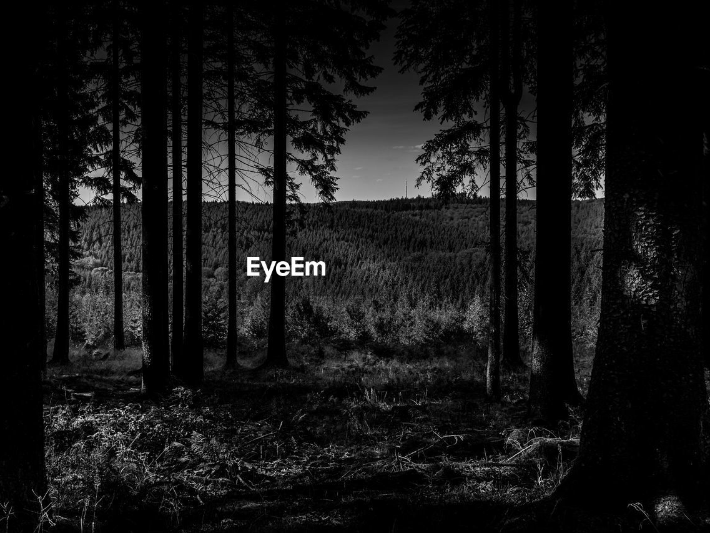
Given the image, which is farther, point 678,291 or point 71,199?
point 71,199

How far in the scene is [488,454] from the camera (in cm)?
441

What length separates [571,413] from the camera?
207 inches

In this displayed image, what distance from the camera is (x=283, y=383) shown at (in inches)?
371

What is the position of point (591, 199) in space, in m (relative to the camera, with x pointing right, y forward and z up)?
(5.27, 9.44, 1.50)

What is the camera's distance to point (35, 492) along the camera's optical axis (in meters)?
2.90

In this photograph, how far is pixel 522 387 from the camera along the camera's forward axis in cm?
903

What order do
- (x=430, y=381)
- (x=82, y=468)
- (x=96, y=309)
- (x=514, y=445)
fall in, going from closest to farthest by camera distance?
1. (x=82, y=468)
2. (x=514, y=445)
3. (x=430, y=381)
4. (x=96, y=309)

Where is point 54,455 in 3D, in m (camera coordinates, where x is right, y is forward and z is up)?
(-2.92, 4.02, -1.83)

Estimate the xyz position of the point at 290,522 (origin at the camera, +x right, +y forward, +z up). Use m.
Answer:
(-0.47, 3.01, -1.84)

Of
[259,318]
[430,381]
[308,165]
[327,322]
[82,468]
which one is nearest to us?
[82,468]

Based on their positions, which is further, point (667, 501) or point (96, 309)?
point (96, 309)

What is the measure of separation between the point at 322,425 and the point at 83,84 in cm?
1021

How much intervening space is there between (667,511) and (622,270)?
1.58 metres

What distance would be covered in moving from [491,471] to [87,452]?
401 centimetres

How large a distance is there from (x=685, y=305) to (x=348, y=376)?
842 centimetres

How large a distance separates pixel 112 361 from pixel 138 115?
853 cm

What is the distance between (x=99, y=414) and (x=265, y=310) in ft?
112

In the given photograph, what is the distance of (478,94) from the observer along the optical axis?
892 cm

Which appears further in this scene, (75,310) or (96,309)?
(96,309)

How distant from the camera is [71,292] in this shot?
66597 millimetres

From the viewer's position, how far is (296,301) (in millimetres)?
28029

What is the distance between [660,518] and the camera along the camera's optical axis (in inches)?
107
